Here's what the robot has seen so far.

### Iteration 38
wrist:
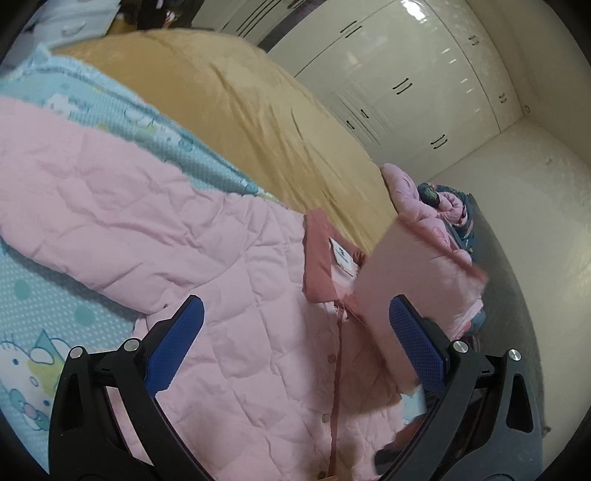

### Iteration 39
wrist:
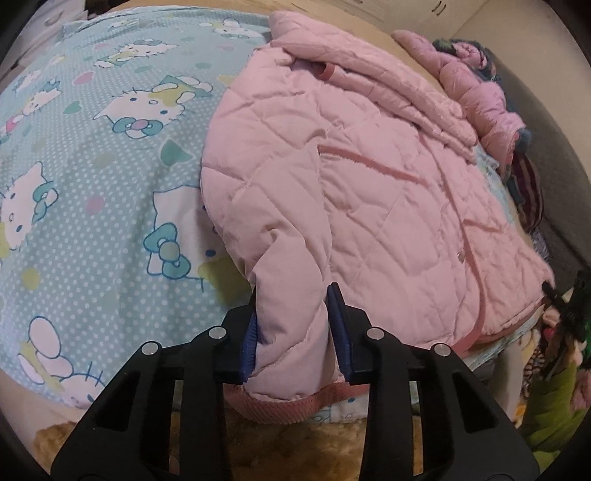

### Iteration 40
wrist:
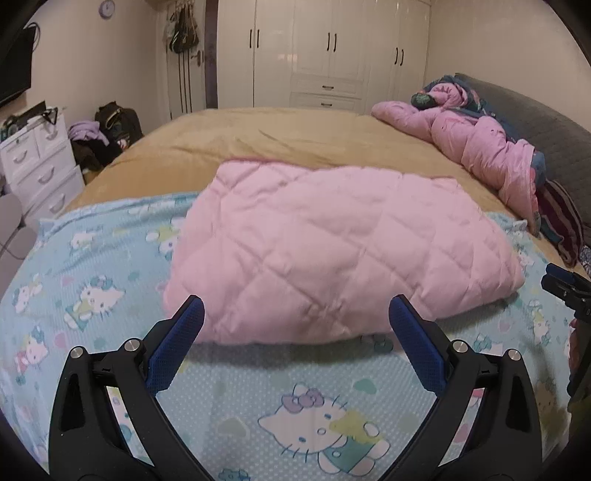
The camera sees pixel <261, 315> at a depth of 7 in.
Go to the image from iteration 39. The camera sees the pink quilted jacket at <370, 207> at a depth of 7 in.
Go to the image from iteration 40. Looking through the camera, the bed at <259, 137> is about 32 in away.
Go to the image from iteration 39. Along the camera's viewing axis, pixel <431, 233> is 7 in out.
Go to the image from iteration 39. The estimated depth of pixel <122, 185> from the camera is 5 in.
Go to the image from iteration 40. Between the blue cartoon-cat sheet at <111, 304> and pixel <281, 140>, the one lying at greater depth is pixel <281, 140>.
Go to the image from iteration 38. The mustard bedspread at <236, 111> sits 20 in from the camera.
